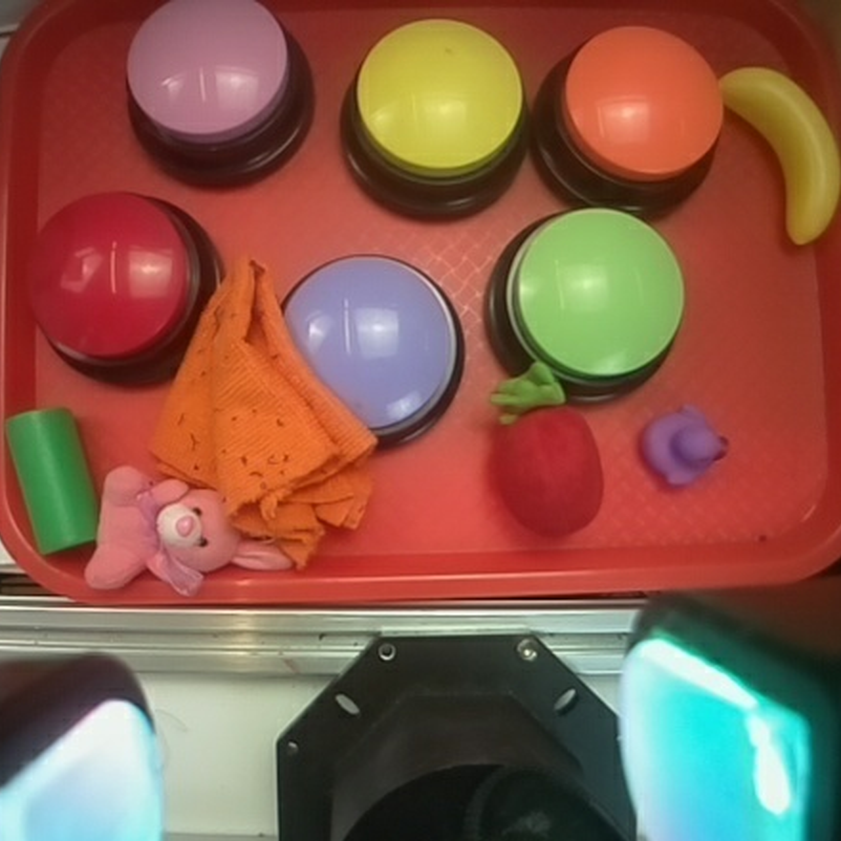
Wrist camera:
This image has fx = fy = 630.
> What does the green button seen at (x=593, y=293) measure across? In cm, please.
7.6 cm
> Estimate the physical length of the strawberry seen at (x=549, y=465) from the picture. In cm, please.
6.8 cm
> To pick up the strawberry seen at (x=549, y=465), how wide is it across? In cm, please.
4.5 cm
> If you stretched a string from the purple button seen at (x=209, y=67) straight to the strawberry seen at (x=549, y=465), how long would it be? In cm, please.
22.2 cm
